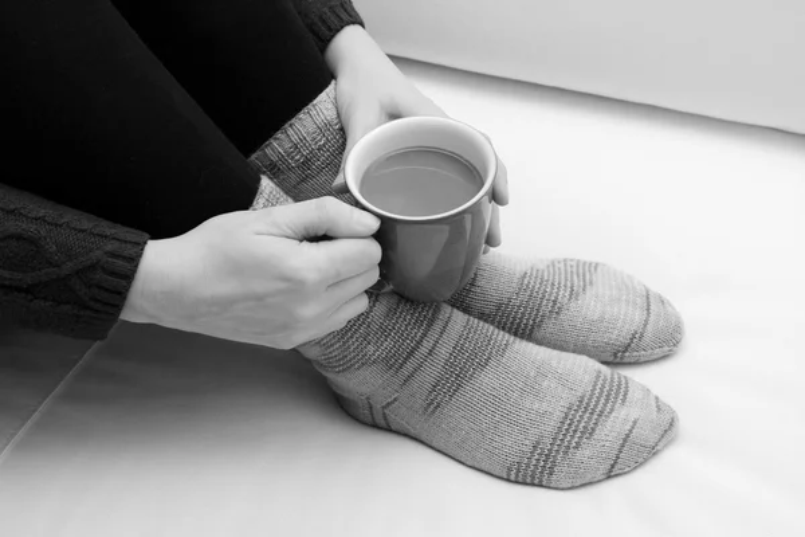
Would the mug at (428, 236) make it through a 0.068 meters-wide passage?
nope
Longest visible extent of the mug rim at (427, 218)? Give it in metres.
About 0.085 meters, I think.
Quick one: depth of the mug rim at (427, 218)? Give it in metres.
Estimated at 0.601 meters.
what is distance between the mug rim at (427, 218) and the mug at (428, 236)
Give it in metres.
About 0.019 meters apart.
